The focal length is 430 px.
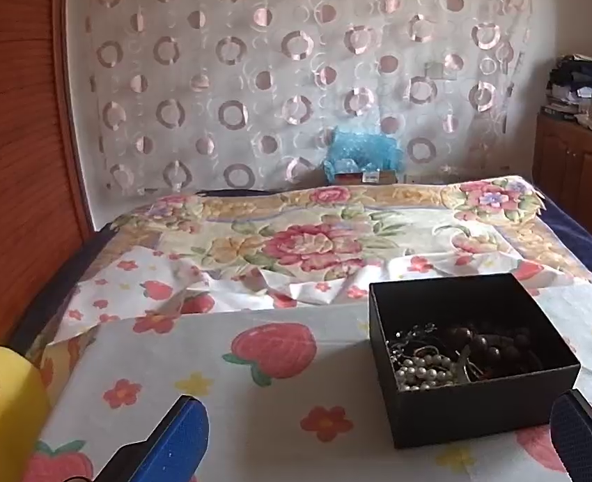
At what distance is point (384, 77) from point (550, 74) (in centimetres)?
93.4

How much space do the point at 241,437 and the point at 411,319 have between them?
0.172m

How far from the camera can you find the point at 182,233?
1.268 meters

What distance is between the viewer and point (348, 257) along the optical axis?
1.109 metres

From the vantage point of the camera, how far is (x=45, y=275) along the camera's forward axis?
1023 millimetres

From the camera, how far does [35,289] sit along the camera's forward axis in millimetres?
966

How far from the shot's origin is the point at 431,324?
0.347m

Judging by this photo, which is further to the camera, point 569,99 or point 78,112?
point 78,112

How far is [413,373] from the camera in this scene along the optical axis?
29.2cm

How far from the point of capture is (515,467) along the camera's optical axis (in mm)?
224

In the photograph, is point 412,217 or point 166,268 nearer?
point 166,268

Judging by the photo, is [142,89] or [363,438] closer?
[363,438]

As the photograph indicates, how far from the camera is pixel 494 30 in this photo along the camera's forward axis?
1.831 meters

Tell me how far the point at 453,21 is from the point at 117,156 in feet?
6.046

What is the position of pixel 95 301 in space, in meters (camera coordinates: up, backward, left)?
(-0.120, -0.855, 0.441)

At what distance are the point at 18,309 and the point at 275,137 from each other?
4.969ft

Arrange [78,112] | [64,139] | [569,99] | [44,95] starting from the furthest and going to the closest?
1. [78,112]
2. [569,99]
3. [64,139]
4. [44,95]

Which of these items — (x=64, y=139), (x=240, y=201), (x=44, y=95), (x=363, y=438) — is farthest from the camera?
(x=240, y=201)

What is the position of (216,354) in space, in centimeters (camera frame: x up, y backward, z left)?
(-9.9, -37.0, 7.3)

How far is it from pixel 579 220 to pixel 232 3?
6.496 feet

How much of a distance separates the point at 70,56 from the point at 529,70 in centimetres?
242.9

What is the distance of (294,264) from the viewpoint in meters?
1.090

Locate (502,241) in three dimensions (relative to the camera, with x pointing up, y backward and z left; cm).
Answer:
(0.6, -112.5, -58.6)
